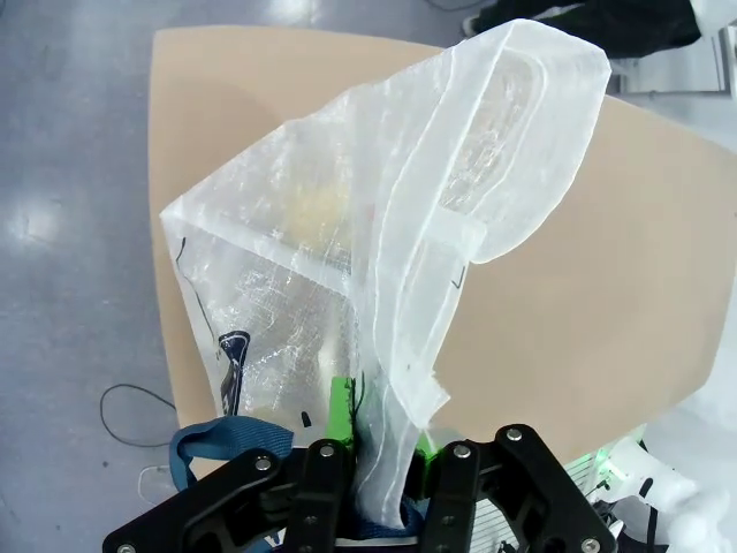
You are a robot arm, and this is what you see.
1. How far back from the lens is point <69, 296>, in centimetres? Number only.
98.7
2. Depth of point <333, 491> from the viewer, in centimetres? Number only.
9.1
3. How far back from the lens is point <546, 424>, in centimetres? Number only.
58.5
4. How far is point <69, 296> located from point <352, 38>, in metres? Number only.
1.110
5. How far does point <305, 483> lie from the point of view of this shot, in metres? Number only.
0.094
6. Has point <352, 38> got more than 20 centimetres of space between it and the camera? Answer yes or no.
Yes
